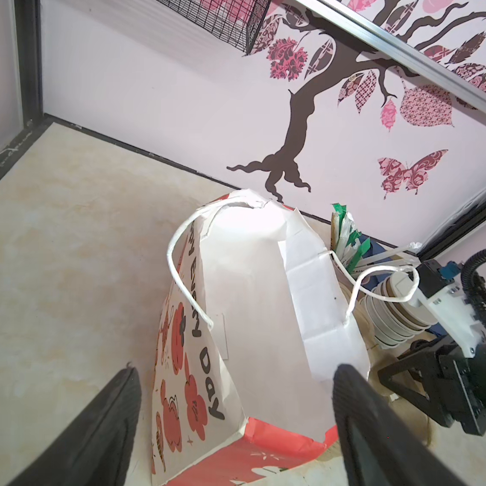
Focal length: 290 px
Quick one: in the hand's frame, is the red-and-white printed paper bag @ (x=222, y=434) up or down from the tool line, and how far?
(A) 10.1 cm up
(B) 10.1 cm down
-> (B) 10.1 cm down
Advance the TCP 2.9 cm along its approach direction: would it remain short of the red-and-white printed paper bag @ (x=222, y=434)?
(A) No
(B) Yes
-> (B) Yes
